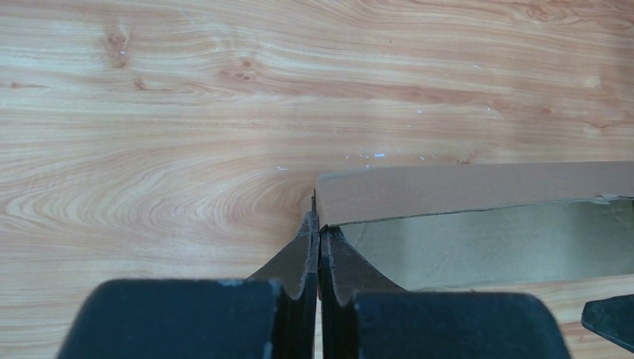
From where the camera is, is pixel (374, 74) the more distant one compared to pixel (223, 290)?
Yes.
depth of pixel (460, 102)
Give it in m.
0.282 meters.
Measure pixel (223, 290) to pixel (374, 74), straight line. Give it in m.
0.262 meters.
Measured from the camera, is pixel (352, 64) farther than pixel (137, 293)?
Yes.
